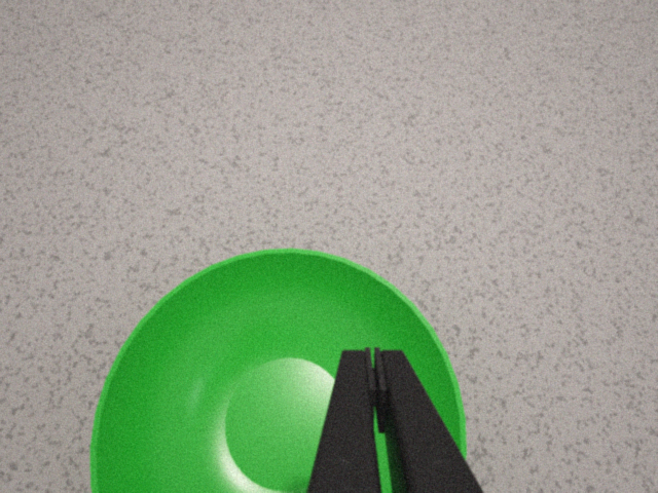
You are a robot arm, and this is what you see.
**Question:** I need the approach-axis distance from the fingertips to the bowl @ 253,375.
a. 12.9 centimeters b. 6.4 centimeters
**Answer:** a. 12.9 centimeters

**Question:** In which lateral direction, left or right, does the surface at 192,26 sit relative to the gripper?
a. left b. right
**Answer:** a. left

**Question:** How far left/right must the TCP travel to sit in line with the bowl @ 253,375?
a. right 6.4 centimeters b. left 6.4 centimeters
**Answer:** b. left 6.4 centimeters

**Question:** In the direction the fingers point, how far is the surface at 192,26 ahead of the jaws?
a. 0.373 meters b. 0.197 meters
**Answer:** a. 0.373 meters

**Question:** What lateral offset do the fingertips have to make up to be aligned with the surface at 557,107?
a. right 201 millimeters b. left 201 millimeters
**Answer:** a. right 201 millimeters

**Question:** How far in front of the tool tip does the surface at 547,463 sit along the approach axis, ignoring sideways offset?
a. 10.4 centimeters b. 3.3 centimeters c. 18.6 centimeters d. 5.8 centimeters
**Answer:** a. 10.4 centimeters

